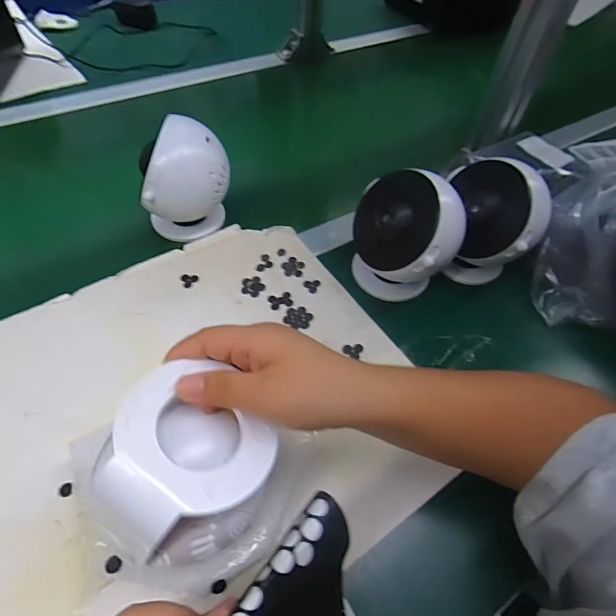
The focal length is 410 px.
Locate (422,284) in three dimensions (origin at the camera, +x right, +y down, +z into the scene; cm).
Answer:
(12.7, -2.6, 45.7)

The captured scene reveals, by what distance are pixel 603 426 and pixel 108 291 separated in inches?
17.12

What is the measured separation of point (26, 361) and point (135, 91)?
0.527 m

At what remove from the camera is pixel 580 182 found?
18.01 inches

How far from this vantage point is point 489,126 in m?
0.528

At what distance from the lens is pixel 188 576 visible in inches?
10.26

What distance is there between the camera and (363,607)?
0.376 metres

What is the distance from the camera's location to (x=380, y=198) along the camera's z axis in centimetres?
40.8

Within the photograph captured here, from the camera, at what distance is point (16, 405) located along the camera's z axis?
0.350 m

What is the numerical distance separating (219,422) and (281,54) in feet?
2.517

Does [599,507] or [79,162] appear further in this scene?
[79,162]

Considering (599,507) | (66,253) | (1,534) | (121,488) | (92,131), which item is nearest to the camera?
(121,488)

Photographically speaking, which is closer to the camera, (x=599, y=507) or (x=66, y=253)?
(x=599, y=507)

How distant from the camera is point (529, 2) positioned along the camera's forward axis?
436 millimetres

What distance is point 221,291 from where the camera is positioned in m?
0.438

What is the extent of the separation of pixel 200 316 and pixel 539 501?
0.322 metres

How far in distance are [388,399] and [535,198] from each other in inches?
10.38

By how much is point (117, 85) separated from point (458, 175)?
0.601m

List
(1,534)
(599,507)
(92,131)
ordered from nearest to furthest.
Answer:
(599,507)
(1,534)
(92,131)

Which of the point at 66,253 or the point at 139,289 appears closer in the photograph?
the point at 139,289

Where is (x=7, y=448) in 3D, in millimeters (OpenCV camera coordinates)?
(-247, 115, 339)

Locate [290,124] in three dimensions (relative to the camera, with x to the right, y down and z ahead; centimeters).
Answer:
(-4.0, -40.9, 91.8)

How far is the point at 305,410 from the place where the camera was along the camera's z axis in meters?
0.225
